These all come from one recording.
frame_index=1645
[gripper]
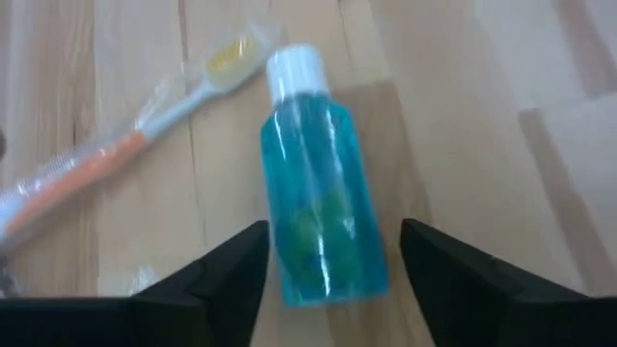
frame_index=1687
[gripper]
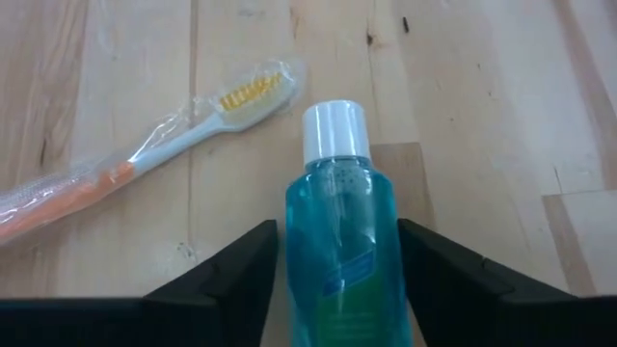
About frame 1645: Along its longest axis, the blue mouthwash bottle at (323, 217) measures 9cm.
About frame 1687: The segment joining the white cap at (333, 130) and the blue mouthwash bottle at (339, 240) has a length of 3cm.
